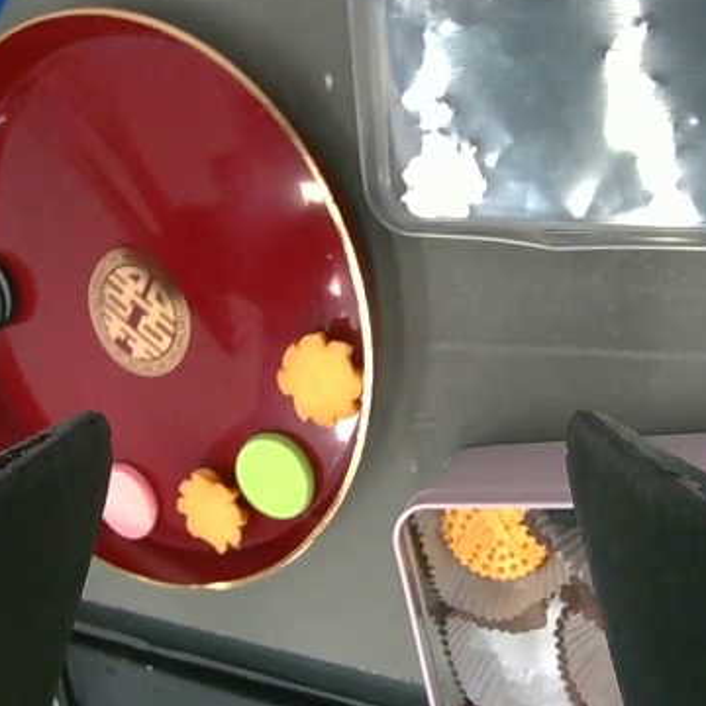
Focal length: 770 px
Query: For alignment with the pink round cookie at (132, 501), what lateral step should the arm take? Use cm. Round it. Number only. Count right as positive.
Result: -13
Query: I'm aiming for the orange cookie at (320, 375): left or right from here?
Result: left
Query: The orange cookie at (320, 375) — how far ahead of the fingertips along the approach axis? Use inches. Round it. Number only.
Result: 5
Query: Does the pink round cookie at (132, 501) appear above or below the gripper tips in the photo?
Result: below
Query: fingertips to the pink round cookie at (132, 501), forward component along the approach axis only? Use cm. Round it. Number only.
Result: 13
